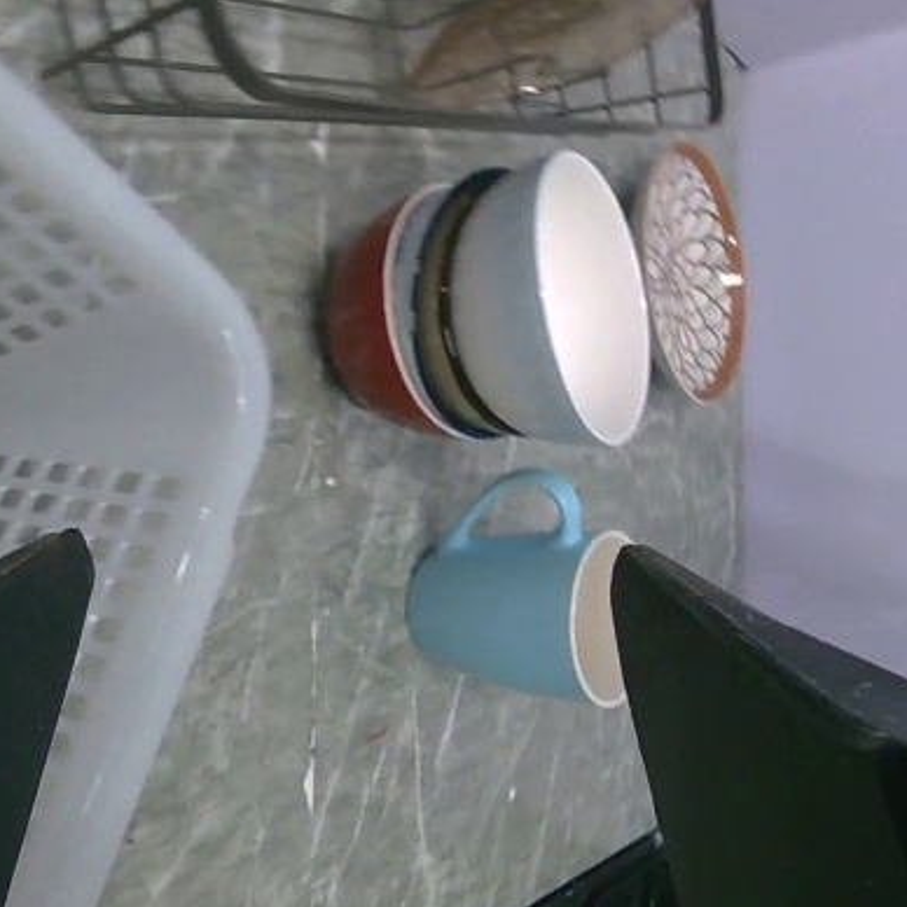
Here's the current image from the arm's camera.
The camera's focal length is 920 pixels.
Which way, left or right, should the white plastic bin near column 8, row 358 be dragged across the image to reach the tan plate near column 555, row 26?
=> right
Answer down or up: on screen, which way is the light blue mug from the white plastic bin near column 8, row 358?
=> down
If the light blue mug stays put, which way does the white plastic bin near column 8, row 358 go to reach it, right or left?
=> right
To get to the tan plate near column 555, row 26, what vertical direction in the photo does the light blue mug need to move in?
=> up
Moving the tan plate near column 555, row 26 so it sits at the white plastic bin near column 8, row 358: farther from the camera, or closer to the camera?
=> closer
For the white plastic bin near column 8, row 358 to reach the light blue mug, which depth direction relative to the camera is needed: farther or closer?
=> farther
